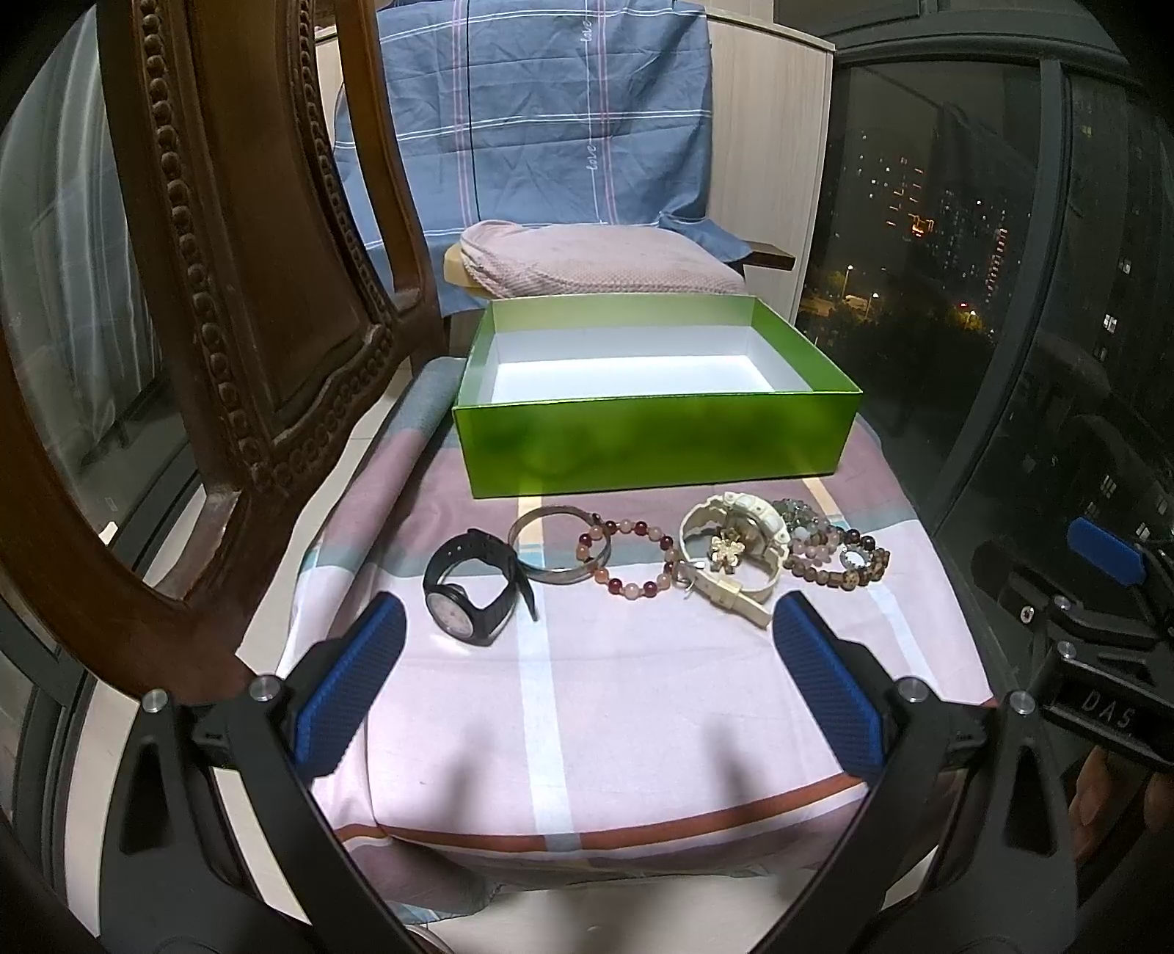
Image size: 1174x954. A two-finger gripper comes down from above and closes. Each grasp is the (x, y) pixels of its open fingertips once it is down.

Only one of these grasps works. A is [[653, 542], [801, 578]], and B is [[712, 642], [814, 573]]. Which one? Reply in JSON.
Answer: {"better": "A", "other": "slips"}

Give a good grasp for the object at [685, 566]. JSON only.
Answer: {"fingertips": [[658, 542], [796, 574]]}

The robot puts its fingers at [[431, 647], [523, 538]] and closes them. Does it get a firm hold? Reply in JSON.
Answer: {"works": true}

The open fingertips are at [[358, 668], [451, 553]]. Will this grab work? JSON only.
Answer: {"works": false, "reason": "finger_hits_object"}

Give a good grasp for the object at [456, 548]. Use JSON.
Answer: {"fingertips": [[411, 605], [542, 567]]}

